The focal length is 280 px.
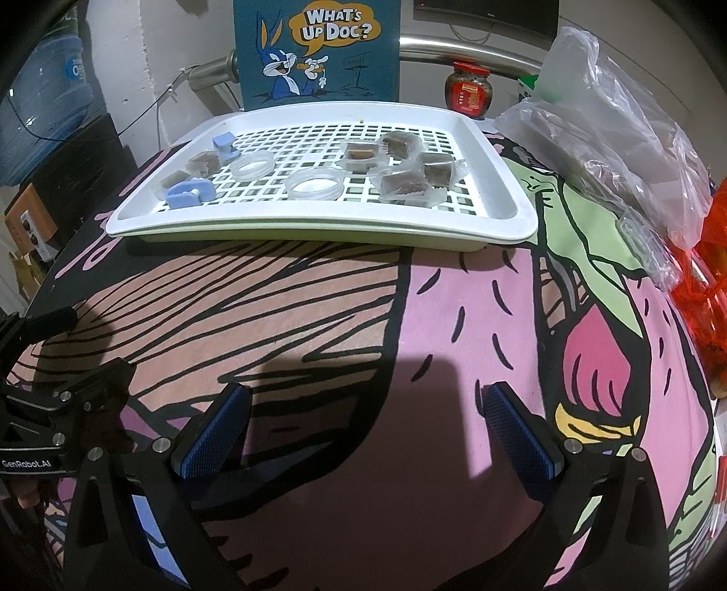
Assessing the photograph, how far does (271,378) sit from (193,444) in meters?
0.056

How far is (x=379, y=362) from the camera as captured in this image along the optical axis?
123mm

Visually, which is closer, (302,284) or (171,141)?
(302,284)

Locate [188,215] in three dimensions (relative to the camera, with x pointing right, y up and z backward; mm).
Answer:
(-104, 53, -135)

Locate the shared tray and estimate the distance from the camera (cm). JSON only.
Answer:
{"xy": [317, 237], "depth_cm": 15.8}

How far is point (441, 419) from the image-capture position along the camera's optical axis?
0.106 m

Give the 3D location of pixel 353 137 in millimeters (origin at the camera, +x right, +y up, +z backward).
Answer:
(-12, 177, -256)

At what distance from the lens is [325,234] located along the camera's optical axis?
15.4cm

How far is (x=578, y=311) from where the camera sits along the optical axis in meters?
0.135

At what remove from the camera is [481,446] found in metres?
0.098

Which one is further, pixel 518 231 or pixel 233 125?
pixel 233 125

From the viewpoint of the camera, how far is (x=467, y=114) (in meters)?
0.372

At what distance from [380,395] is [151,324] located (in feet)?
0.461

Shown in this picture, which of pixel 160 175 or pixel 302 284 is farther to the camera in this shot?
pixel 160 175

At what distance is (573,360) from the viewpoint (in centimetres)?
11.7

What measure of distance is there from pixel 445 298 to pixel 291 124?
0.301 meters

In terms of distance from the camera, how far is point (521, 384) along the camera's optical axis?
0.370ft
